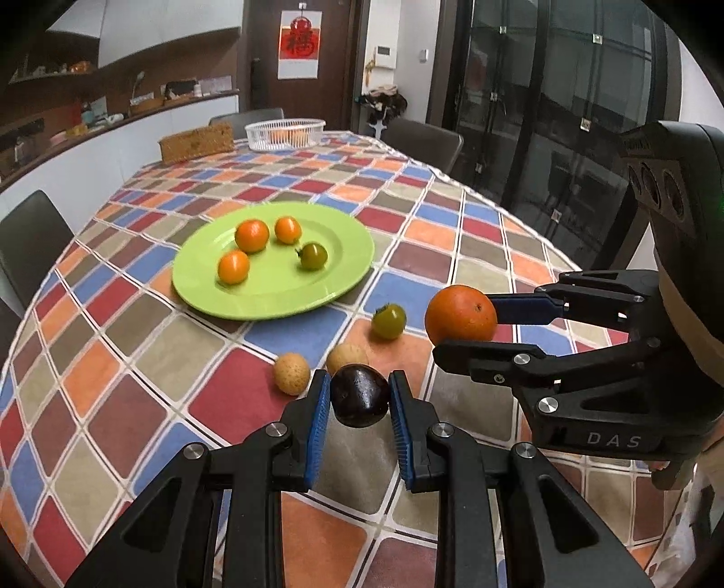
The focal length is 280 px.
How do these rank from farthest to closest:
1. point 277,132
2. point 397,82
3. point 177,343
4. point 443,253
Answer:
point 397,82
point 277,132
point 443,253
point 177,343

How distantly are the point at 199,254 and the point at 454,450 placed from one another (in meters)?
0.306

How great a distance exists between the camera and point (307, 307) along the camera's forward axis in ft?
0.711

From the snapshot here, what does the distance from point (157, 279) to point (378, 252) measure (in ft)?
0.862

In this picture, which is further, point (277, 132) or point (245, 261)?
point (277, 132)

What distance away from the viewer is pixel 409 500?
13.4 cm

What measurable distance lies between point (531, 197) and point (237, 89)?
202.9cm

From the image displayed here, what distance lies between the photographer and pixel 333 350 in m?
0.186

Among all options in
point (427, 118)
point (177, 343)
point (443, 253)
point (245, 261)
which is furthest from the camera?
point (427, 118)

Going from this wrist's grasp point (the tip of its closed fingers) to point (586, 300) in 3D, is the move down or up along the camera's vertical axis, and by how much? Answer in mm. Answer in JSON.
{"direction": "up", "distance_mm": 39}

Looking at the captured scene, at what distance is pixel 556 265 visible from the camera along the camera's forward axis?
354 millimetres

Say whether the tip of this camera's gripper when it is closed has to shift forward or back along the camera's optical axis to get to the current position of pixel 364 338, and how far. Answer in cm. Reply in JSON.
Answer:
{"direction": "forward", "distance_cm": 9.3}

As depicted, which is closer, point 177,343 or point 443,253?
point 177,343

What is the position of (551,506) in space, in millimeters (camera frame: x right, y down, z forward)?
(50, 52, 45)

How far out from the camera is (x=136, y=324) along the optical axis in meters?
0.209

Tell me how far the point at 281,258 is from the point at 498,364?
0.243 meters

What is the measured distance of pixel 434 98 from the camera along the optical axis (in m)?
1.464

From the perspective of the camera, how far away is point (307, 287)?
0.805 ft

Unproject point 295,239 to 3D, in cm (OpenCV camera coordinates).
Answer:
(-7.2, -7.7, 30.2)

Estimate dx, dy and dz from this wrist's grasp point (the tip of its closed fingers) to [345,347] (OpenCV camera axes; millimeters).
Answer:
(-9, -8, 55)

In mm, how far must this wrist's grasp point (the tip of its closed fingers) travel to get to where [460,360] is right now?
51

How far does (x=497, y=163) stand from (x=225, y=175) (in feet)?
4.931

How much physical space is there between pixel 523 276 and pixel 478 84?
1.735 meters

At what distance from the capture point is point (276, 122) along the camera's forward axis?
79.7 centimetres

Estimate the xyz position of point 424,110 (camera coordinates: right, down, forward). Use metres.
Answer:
(0.465, -1.411, 1.592)

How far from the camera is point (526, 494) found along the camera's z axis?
48 mm

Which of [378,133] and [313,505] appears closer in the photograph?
[313,505]
